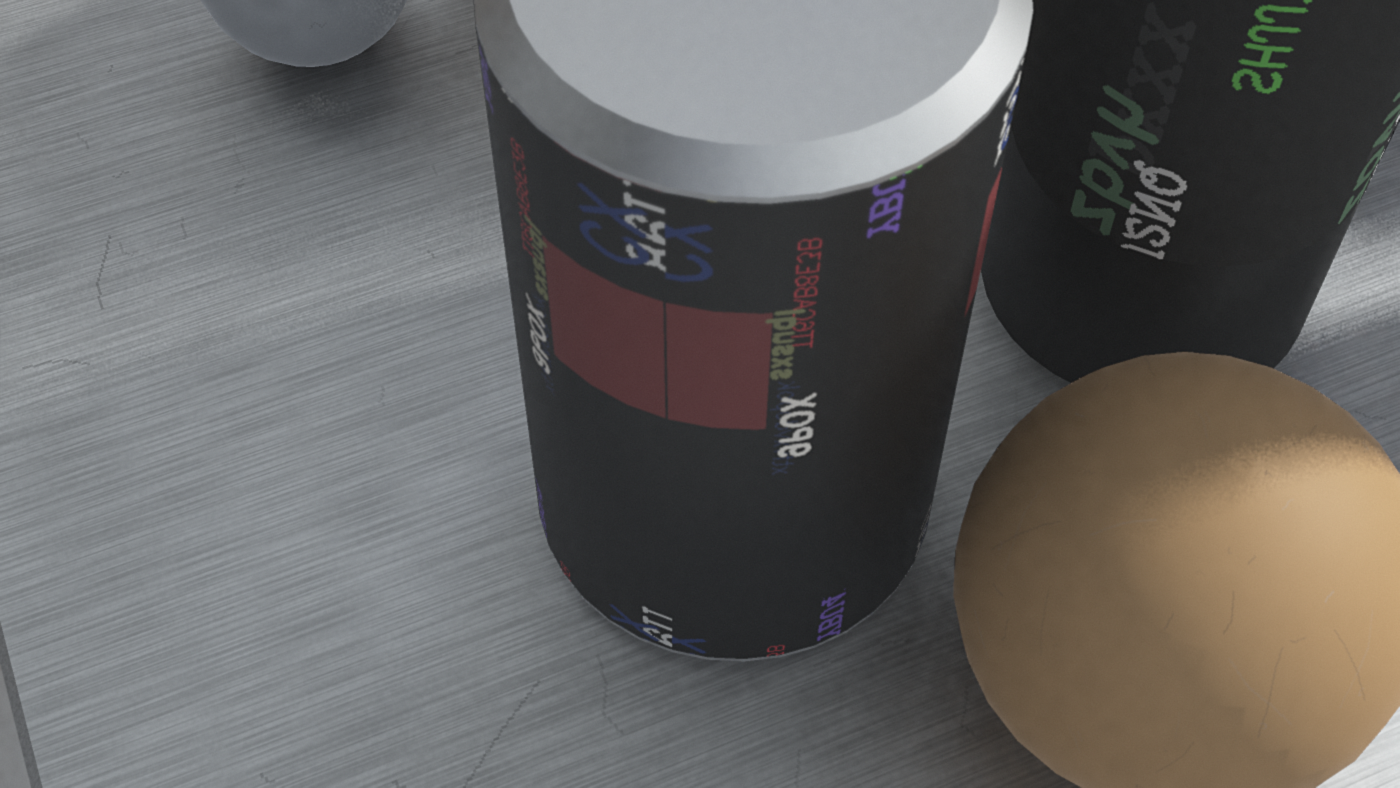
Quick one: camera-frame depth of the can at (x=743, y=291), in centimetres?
21.9 centimetres
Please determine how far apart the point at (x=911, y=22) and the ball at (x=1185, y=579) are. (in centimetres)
8.1 centimetres
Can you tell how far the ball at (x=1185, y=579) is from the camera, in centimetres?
24.2 centimetres
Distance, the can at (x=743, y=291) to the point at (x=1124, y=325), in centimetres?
11.7 centimetres
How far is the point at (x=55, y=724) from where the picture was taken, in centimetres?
29.8 centimetres
